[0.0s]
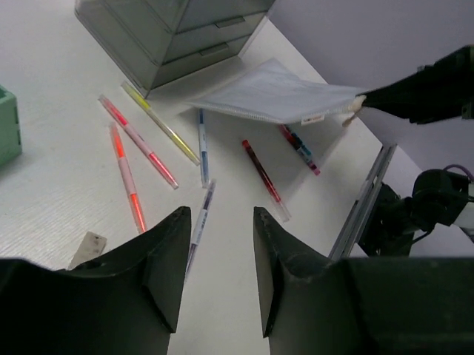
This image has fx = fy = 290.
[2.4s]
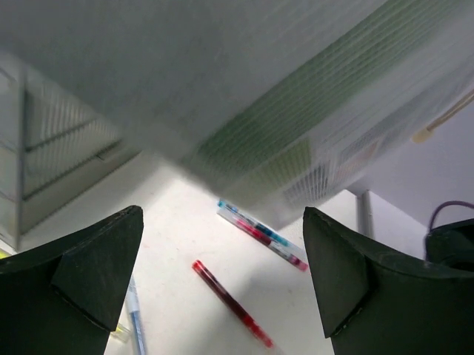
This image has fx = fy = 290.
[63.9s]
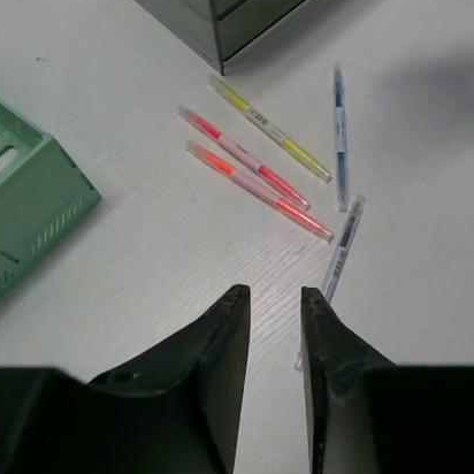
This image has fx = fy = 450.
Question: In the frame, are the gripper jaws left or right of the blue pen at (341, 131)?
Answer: left

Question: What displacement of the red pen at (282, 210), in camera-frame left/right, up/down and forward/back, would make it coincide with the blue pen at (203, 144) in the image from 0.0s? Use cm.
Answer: left: 12.0cm, up: 9.8cm, back: 2.8cm

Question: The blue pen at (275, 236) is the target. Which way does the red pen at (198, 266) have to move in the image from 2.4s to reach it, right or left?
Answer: right

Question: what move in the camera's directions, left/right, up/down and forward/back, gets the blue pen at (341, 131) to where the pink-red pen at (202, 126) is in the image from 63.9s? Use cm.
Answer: left: 12.5cm, up: 0.6cm, forward: 0.2cm

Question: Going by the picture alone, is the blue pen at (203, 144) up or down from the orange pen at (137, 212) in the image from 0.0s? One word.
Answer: up

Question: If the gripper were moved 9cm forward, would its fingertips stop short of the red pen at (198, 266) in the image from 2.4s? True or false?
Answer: false

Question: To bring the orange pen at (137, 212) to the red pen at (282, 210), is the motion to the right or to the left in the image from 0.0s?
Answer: right

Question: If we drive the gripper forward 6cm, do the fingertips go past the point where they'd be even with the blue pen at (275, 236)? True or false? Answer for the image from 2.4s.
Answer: false

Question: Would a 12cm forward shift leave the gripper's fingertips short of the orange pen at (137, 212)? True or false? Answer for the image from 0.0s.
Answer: false

